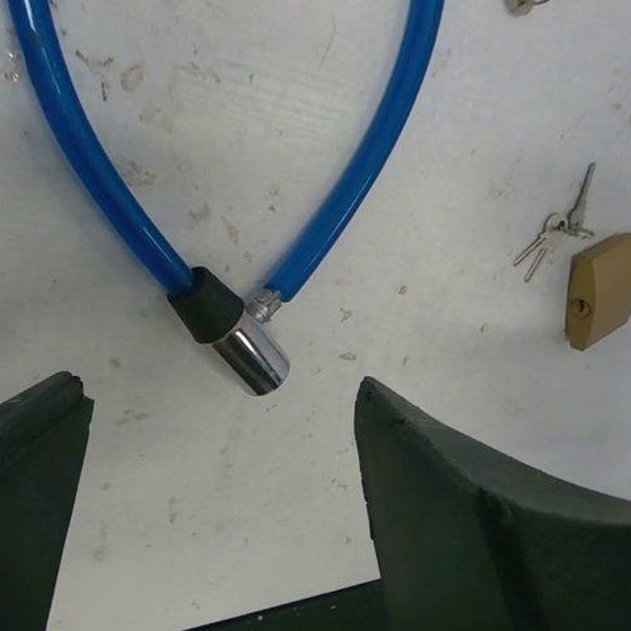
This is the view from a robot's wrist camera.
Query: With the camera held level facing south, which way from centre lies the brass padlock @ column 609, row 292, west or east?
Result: West
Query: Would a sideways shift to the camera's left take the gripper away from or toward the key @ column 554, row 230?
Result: Away from
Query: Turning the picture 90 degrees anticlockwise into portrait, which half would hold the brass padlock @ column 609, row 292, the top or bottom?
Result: Top
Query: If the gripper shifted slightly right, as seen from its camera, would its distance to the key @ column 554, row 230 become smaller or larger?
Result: Smaller
